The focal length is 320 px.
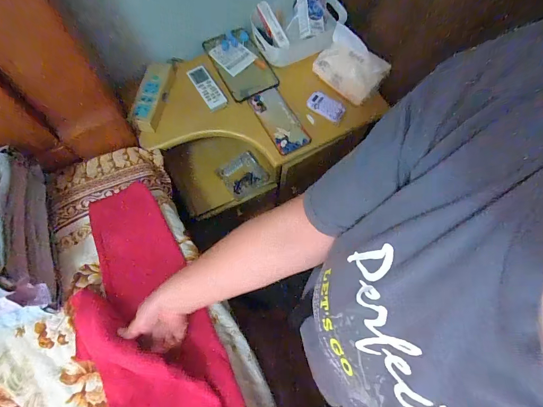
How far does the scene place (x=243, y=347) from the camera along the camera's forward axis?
0.569 m

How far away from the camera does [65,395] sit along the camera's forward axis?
47.8 cm

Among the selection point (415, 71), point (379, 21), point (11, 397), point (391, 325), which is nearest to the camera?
point (391, 325)

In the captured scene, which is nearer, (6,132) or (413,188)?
(413,188)

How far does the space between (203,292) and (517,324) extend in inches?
12.54

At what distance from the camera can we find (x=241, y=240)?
0.392 metres

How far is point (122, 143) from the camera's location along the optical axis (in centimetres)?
64.0

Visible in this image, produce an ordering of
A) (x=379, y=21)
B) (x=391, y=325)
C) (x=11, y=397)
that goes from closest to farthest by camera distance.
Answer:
(x=391, y=325) → (x=11, y=397) → (x=379, y=21)

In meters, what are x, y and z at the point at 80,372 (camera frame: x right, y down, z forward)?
(-0.312, 0.274, 0.490)

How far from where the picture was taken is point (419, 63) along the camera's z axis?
2.250 ft

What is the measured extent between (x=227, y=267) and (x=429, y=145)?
0.260 meters

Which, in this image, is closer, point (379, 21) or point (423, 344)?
point (423, 344)

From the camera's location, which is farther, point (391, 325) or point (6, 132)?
point (6, 132)

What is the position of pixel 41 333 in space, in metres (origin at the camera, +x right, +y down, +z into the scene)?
(-0.390, 0.220, 0.505)

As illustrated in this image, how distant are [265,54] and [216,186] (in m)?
0.343

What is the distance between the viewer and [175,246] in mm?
573

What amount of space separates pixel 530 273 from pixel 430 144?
9.7 centimetres

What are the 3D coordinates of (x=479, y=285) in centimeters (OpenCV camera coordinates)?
(12.8, 5.1, 20.6)

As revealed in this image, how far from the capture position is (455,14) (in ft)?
1.987

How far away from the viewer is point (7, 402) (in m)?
0.477

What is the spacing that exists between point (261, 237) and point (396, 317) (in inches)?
6.96

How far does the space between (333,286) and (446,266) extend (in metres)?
0.103

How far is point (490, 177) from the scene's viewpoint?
20.0 centimetres
